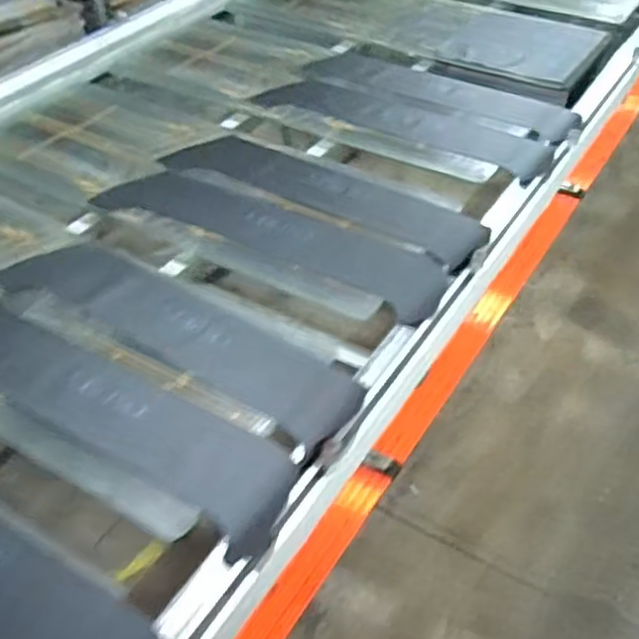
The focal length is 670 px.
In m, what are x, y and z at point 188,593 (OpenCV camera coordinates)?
(-0.159, 0.334, 0.807)

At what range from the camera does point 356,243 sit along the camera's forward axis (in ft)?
4.221

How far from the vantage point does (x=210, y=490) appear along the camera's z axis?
91.0 cm

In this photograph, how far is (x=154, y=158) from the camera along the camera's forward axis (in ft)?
5.013

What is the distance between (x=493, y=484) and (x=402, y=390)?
92.8 centimetres

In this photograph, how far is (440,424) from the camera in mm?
1961

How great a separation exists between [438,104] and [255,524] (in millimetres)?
1243

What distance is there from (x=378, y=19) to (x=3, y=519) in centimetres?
180.7

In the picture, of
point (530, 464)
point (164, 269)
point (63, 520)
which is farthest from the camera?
point (530, 464)

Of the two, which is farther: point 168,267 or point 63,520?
point 63,520

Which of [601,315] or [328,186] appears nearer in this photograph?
[328,186]

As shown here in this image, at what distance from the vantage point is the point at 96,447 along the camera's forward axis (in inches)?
38.28

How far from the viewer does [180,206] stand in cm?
140.7

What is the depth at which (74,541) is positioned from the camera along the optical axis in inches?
65.41

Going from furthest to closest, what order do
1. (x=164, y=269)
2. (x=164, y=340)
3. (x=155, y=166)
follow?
(x=155, y=166)
(x=164, y=269)
(x=164, y=340)

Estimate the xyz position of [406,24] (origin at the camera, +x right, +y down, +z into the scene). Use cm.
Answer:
(26.5, -87.8, 207.8)

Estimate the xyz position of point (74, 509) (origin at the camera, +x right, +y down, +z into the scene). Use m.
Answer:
(-0.603, 0.474, 1.687)

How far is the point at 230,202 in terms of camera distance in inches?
54.44

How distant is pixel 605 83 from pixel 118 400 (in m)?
1.492

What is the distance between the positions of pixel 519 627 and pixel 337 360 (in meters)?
0.906

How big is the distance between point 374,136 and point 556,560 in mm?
1141

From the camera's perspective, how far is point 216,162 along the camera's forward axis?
1.473m

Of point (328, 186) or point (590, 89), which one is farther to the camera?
point (590, 89)
